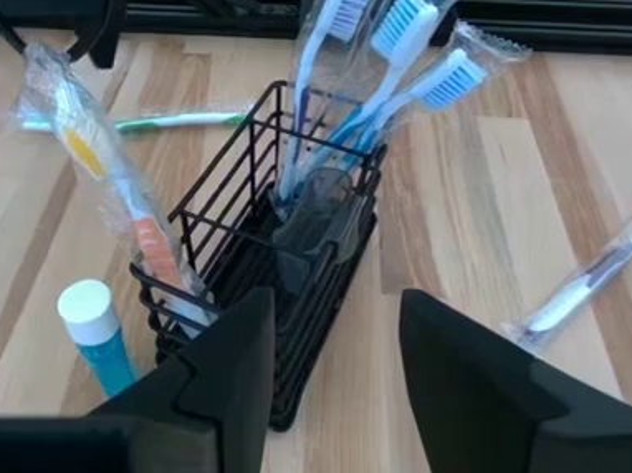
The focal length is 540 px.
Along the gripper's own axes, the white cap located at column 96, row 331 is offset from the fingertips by 9.1 centimetres left, 7.0 centimetres down and 10.1 centimetres forward.
